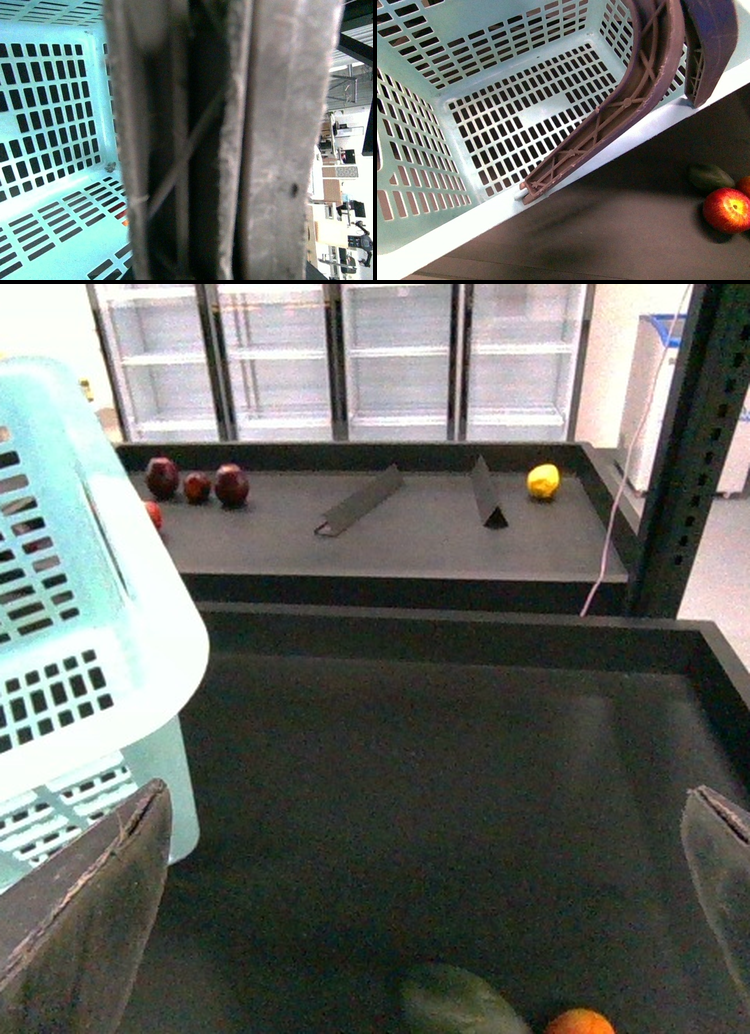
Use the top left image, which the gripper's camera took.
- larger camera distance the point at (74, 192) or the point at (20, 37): point at (74, 192)
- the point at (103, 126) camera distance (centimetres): 11.6
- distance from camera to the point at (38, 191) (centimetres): 9.9
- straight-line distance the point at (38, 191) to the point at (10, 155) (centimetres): 2.0
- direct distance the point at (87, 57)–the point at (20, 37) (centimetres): 2.4
